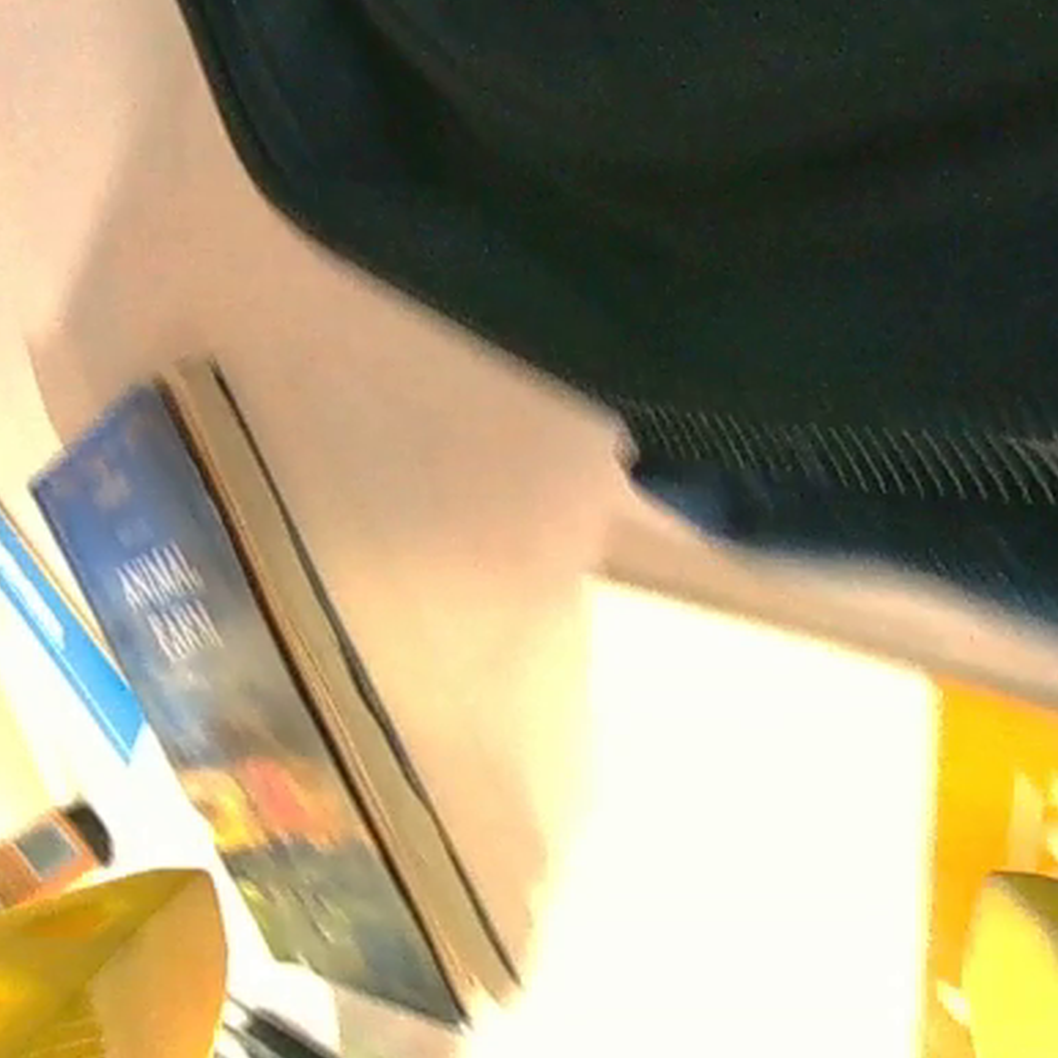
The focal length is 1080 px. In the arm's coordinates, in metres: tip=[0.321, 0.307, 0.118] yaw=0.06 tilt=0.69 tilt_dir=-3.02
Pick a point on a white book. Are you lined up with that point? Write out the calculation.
White book: pixel (724, 892)
Where the gripper would land if lowered straight down: (1025, 513)
Error right in the picture ≈ -0.047 m
Error up in the picture ≈ -0.112 m
Picture right, in the arm's axes = (cos(yaw), sin(yaw)) = (cos(0.06), sin(0.06)) = (0.998, 0.060)
Picture up, in the arm's axes = (-sin(yaw), cos(yaw)) = (-0.060, 0.998)
Move = error right · picture right + error up · picture up = -0.047 · (0.998, 0.060) + (-0.112) · (-0.060, 0.998) = (-0.040, -0.115) m
New position = tip + move = (0.321, 0.307) + (-0.040, -0.115) = (0.281, 0.192) m
Distance to move = √((-0.040)² + (-0.115)²) = 0.122 m
Lined up (within 0.02 m)? 0.122 ≥ 0.02, so no
